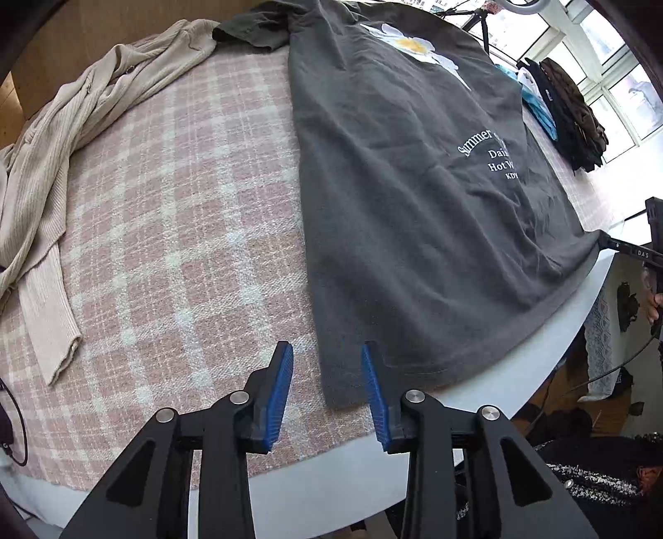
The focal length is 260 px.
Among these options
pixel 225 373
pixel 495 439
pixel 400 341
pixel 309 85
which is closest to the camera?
pixel 495 439

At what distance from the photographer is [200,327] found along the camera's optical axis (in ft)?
0.42

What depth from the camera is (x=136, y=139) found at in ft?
0.46

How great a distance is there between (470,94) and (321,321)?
364mm

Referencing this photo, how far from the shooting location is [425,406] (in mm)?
70

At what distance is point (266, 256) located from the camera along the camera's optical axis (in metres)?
0.14

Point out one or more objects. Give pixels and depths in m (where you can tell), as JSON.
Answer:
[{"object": "pink checked cloth", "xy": [174, 216], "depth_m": 0.137}, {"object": "dark grey T-shirt", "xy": [406, 199], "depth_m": 0.167}, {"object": "beige knitted cardigan", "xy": [62, 137]}]

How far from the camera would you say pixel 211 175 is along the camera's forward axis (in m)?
0.15

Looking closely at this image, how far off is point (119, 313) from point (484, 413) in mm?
188

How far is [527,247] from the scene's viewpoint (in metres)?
0.19

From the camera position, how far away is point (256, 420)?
69mm

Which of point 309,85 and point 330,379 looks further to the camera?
point 309,85

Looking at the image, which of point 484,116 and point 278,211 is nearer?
point 278,211

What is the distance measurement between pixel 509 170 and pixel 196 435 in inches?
13.10

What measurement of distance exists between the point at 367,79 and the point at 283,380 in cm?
26.5

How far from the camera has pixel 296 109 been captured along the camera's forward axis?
6.82 inches

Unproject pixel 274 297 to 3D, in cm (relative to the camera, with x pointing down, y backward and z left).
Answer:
(0.9, -14.1, 3.0)

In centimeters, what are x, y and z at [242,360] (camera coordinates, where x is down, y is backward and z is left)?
(4.4, -13.0, 4.7)
